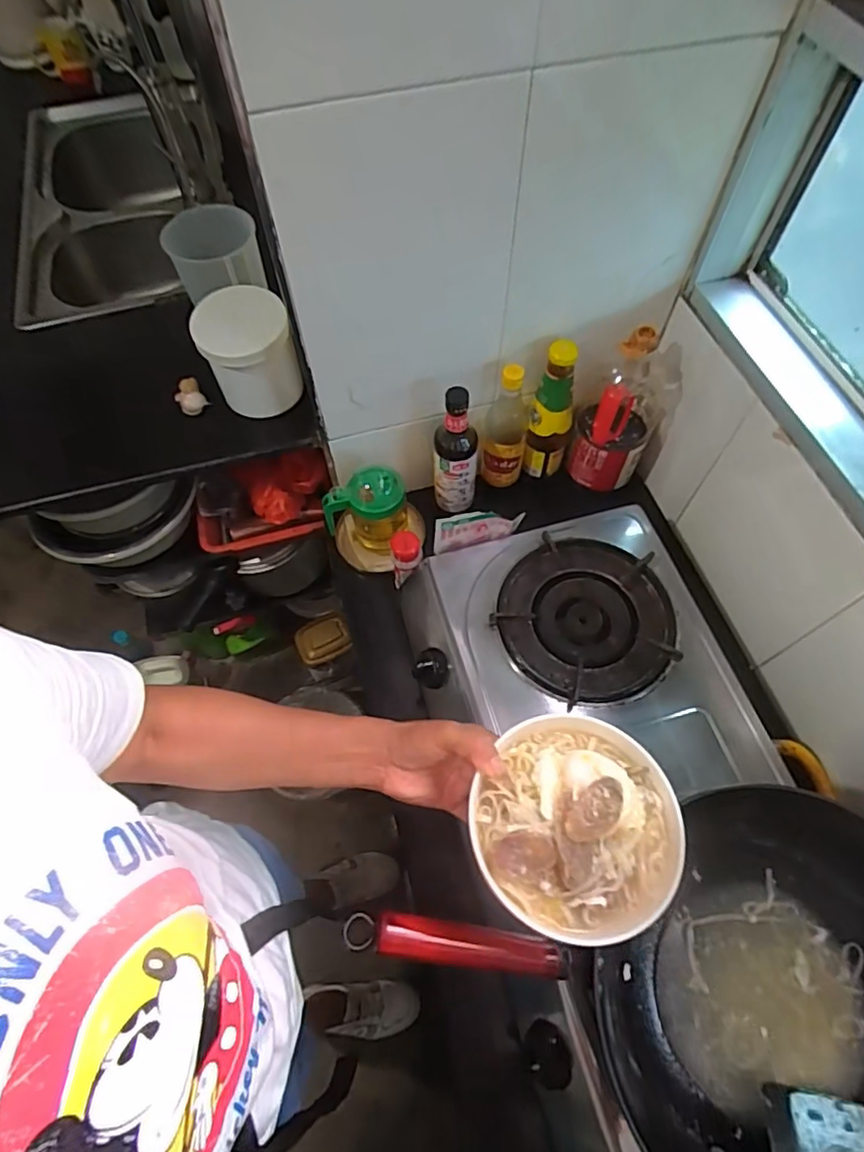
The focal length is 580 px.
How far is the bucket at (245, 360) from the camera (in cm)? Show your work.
Opposite edges: (221, 288), (284, 413)
Physical span ≈ 20.3 cm
Span in the image = √((284 - 221)² + (413 - 288)²) = 140 px
Distance = focal length × physical span / span in the image = 580 × 20.3 / 140 = 84.1 cm
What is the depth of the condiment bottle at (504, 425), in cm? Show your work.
Opposite edges: (514, 363), (497, 488)
Physical span ≈ 19.4 cm
Span in the image = √((514 - 497)² + (488 - 363)²) = 126 px
Distance = focal length × physical span / span in the image = 580 × 19.4 / 126 = 89.3 cm
